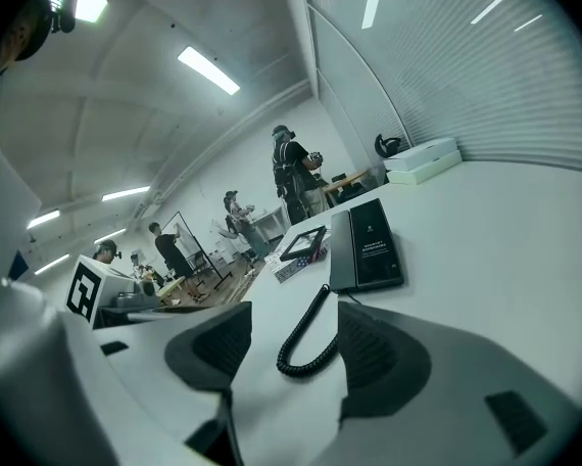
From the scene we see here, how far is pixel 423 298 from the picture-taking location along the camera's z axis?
0.162 metres

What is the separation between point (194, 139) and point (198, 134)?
0.568 ft

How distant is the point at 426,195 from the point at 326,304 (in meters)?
0.484

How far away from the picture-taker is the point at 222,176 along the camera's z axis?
3600 mm

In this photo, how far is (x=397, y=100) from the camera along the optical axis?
689 mm

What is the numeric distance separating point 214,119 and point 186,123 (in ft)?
2.066

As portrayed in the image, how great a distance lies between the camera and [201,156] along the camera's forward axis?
310.4 centimetres

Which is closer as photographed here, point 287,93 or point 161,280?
point 287,93

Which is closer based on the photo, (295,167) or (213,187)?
(295,167)

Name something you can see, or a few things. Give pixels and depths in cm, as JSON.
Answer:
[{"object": "telephone", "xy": [368, 243], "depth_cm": 26.0}]

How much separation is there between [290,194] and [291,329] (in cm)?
139.9

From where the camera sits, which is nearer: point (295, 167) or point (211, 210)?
point (295, 167)

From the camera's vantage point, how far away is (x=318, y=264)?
0.406 metres

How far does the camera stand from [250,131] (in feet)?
10.259

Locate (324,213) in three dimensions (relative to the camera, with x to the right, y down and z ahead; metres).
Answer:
(0.194, -0.117, 0.887)

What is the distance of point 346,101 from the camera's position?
148.1cm

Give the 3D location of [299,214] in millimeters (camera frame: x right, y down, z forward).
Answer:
(89, -195, 1578)

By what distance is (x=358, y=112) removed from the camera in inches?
54.01
